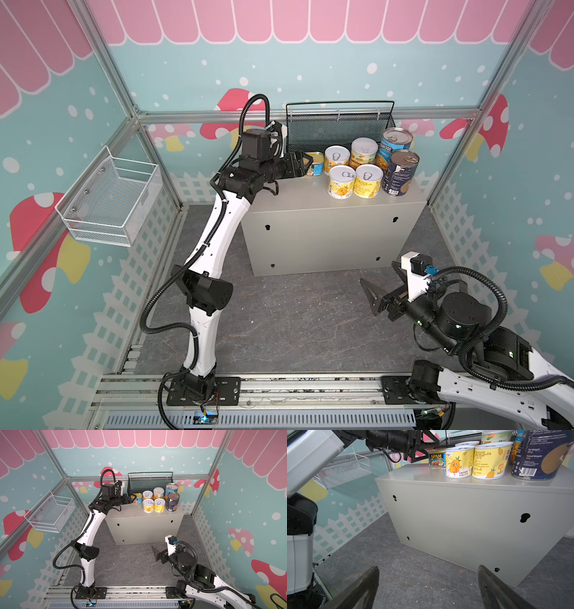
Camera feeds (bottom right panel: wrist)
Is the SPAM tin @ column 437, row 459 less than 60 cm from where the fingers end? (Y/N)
Y
